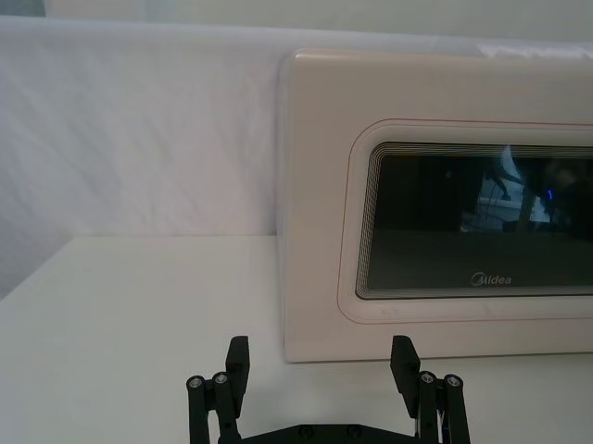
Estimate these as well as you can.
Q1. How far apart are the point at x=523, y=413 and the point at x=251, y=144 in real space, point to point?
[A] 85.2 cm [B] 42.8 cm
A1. [B] 42.8 cm

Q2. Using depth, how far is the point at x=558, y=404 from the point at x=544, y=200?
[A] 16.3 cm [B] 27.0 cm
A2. [A] 16.3 cm

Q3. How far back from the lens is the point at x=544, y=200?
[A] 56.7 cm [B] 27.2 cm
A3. [B] 27.2 cm

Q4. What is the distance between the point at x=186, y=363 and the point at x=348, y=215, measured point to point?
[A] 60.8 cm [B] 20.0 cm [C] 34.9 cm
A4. [B] 20.0 cm

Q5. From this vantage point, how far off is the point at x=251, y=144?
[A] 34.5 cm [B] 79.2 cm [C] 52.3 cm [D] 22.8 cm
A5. [C] 52.3 cm

